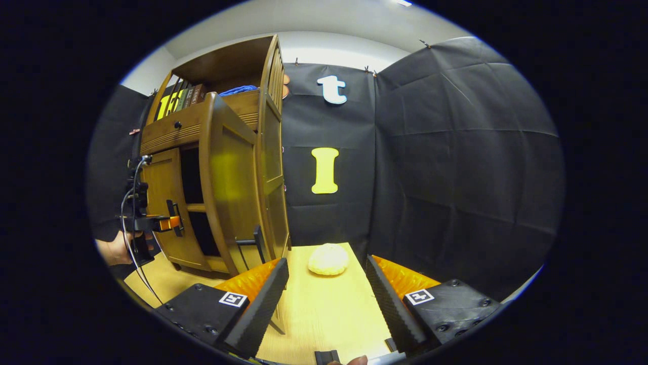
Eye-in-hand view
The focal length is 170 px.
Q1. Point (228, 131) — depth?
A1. 17.9 centimeters

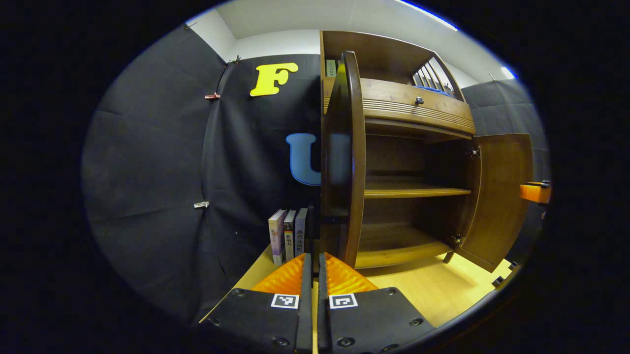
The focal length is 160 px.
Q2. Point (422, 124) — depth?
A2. 33.4 centimeters

